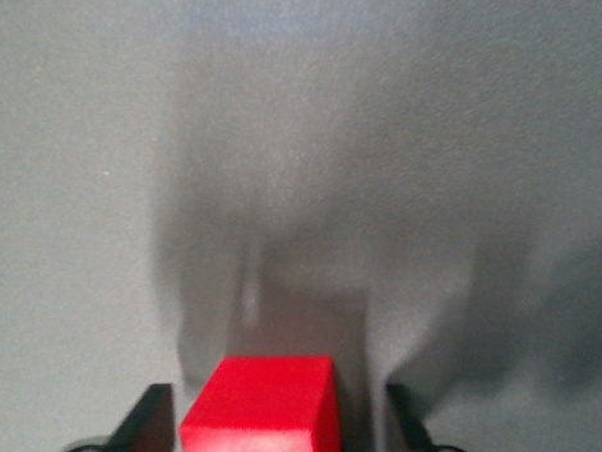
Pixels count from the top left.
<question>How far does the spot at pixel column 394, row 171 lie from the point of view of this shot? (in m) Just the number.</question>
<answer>0.124</answer>
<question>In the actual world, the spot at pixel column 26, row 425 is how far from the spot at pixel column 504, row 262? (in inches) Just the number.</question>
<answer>6.6</answer>
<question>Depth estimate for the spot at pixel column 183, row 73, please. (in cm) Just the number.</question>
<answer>12.7</answer>
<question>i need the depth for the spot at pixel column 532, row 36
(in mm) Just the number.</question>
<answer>110</answer>
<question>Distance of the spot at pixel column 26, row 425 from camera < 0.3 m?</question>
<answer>yes</answer>
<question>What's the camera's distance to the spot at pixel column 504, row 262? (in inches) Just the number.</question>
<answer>5.0</answer>
